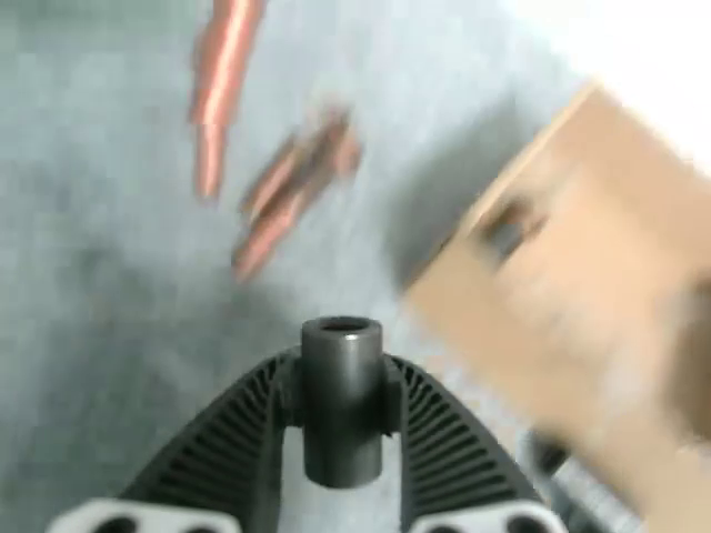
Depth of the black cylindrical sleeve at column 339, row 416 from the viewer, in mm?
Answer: About 111 millimeters
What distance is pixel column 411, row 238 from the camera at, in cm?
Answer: About 22.9 centimeters
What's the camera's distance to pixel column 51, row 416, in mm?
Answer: About 137 millimeters
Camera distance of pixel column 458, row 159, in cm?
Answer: About 27.7 centimeters
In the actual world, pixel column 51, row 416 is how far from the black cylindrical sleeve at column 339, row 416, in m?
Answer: About 0.085 meters
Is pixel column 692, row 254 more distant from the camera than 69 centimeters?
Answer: Nope
